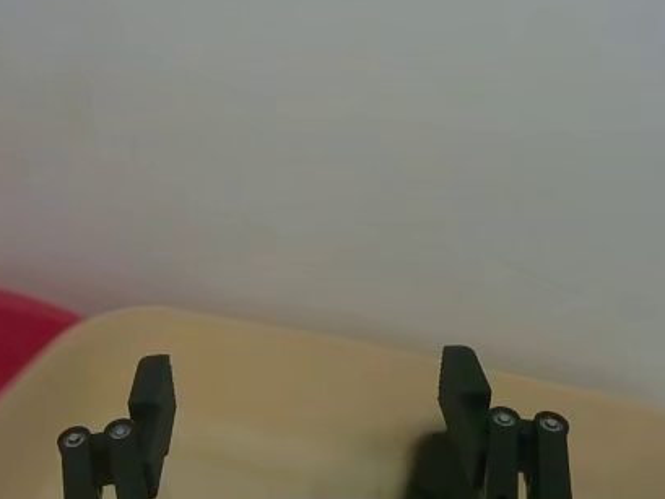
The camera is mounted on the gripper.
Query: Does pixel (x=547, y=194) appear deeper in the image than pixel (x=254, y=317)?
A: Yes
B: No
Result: B
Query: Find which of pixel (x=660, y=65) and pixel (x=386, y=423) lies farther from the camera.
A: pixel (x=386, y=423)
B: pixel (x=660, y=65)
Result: A
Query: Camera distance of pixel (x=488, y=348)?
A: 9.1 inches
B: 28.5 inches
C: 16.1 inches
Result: C
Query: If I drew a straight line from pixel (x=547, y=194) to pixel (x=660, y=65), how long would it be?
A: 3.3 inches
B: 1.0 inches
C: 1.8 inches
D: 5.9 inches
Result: A
